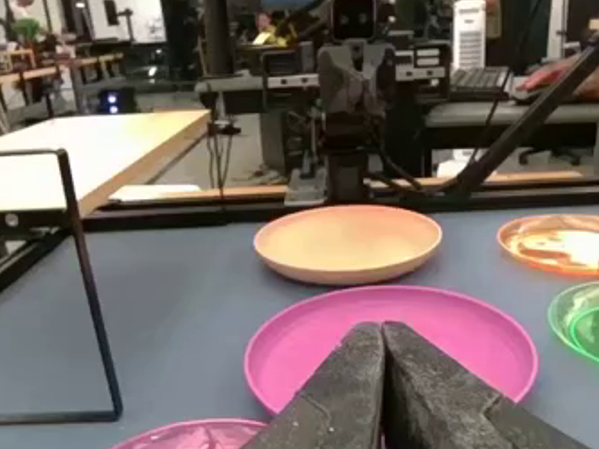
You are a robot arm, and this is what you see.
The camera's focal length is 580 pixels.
(1) Given 1100 millimetres, is the point at (178, 291) nearer the camera than that?
Solution: Yes.
(2) Given 1200 millimetres, is the point at (171, 227) nearer the camera than that?
Solution: Yes.
(3) Given 400 millimetres, is the point at (223, 311) nearer the camera than that?
Solution: No.
(4) Given 800 millimetres, is the point at (411, 297) nearer the camera than that?
Solution: Yes.
(5) Given 7000 millimetres, is the point at (155, 74) nearer the camera than that?
Solution: Yes.
(6) Given 900 millimetres, is the point at (517, 239) nearer the camera than that?
Solution: Yes.
(7) I'd like to know the distance between the point at (178, 291) and the point at (389, 422). I need it in millimetres.
Solution: 495 millimetres.
